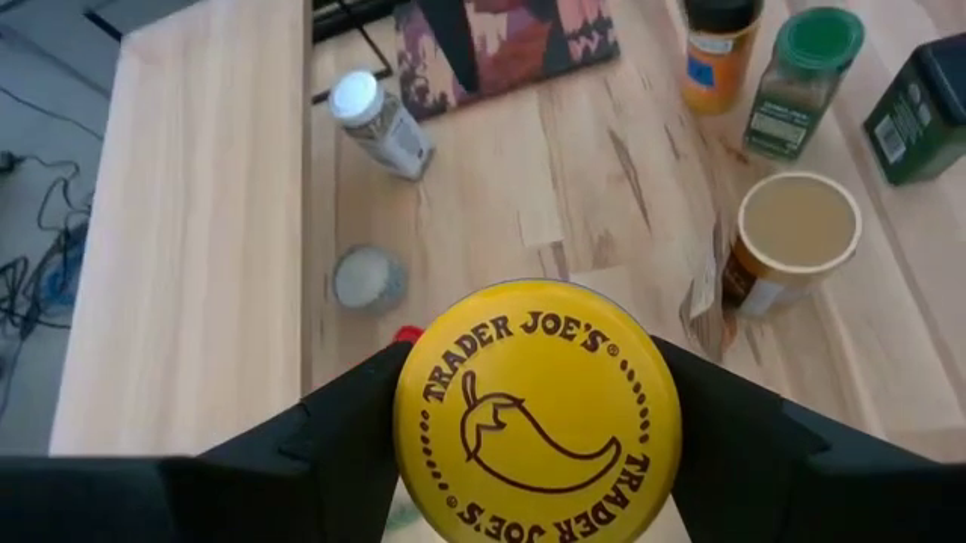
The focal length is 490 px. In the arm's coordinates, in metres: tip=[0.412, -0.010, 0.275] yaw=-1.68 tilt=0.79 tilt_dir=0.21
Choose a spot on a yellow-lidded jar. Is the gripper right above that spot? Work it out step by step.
Yellow-lidded jar: pixel (538, 406)
Going straight down, the gripper lands at: (532, 361)
Offset right in the picture ≈ 0.008 m
Offset up in the picture ≈ -0.014 m
Picture right, in the arm's axes = (cos(yaw), sin(yaw)) = (cos(-1.68), sin(-1.68)) = (-0.109, -0.994)
Picture up, in the arm's axes = (-sin(yaw), cos(yaw)) = (0.994, -0.109)
Move = offset right × picture right + offset up × picture up = 0.008 × (-0.109, -0.994) + (-0.014) × (0.994, -0.109) = (-0.015, -0.006) m
Target = tip + move = (0.412, -0.010) + (-0.015, -0.006) = (0.397, -0.016) m
Distance to move = √((-0.015)² + (-0.006)²) = 0.016 m
Lined up (within 0.02 m)? 0.016 < 0.02, so yes
